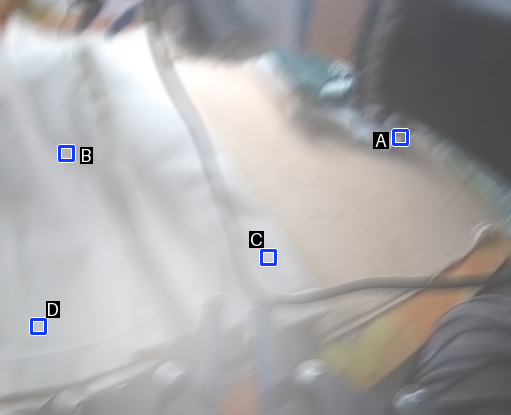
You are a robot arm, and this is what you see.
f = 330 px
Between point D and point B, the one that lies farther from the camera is point B.
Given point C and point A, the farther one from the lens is point A.
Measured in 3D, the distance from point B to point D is 0.122m.
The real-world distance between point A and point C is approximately 0.433m.
